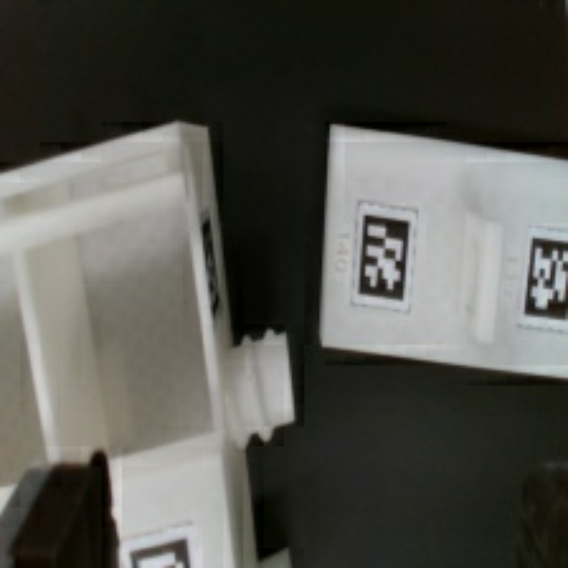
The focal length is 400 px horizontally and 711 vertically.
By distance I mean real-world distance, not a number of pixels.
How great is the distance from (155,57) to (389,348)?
0.407 feet

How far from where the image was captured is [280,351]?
0.152m

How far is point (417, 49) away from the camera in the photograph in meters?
0.177

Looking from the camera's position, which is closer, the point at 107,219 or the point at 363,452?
the point at 107,219

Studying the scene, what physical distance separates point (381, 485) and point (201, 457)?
103 millimetres

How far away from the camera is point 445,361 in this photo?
178 millimetres

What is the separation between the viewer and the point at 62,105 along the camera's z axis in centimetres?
17.4

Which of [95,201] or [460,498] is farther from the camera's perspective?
[460,498]

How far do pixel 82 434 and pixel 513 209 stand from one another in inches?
7.50

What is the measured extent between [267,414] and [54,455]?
78 mm

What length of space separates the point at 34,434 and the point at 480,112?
8.75 inches

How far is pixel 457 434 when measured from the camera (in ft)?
0.650

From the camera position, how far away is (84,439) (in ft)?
0.562

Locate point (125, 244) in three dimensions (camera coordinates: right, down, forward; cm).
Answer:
(-7.3, -0.9, 18.1)

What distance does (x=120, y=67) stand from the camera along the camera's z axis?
17.4 centimetres

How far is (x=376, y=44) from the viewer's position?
17.6 cm

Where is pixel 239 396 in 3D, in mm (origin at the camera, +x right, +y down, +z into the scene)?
(-18, 25, 149)

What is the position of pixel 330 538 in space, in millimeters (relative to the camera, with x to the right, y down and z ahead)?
(22, 73, 202)

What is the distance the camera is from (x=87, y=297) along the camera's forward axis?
18.1 centimetres

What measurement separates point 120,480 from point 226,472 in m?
0.035

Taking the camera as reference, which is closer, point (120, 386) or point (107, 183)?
point (107, 183)
